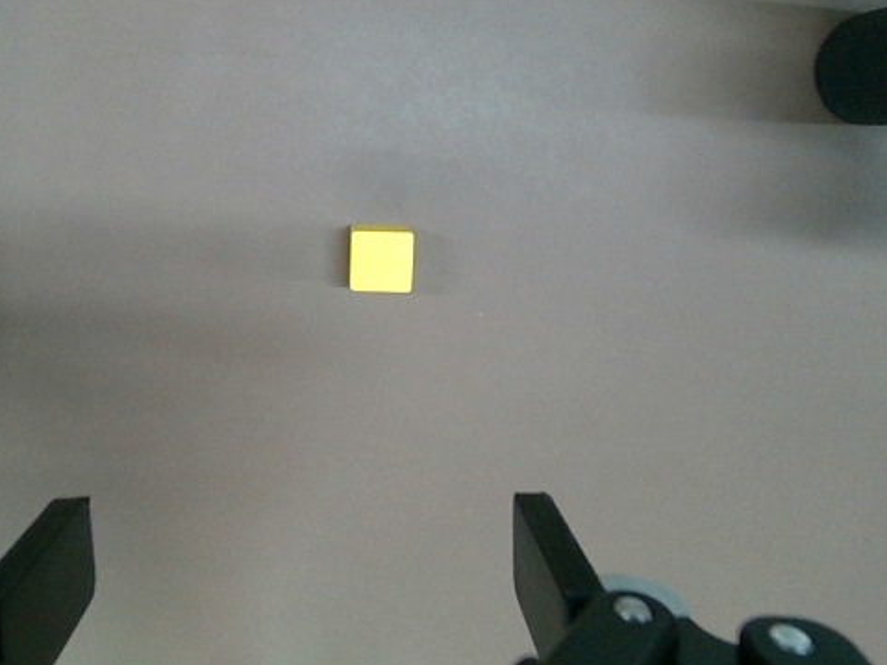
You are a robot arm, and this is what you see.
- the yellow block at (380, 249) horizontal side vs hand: right
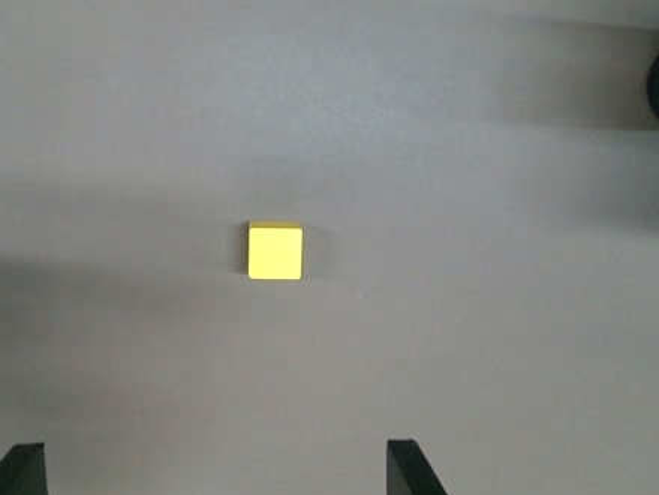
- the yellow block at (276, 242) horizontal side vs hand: right
